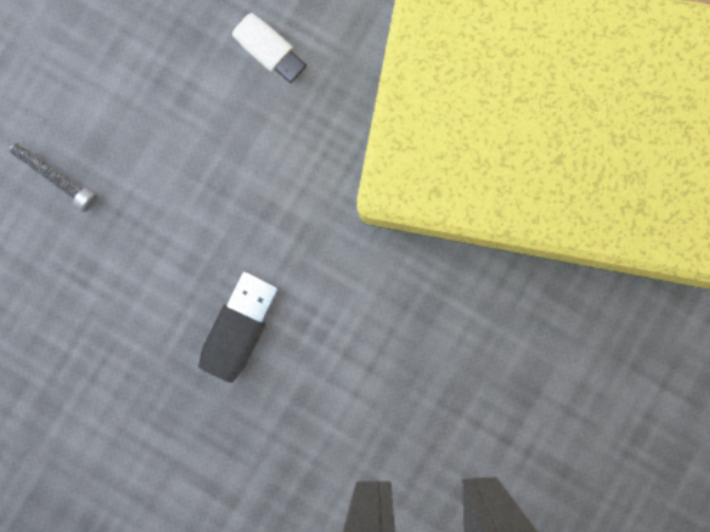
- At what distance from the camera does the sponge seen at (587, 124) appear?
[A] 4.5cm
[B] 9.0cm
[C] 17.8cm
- C
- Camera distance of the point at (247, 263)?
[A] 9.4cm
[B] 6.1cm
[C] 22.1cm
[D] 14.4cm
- C
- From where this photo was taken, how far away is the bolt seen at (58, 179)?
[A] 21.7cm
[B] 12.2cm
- A
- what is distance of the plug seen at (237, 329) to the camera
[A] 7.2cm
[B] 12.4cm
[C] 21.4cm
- C
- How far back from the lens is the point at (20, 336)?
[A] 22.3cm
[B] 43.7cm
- A
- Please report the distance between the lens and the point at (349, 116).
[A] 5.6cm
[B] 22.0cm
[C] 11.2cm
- B
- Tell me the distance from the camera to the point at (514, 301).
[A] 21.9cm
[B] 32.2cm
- A
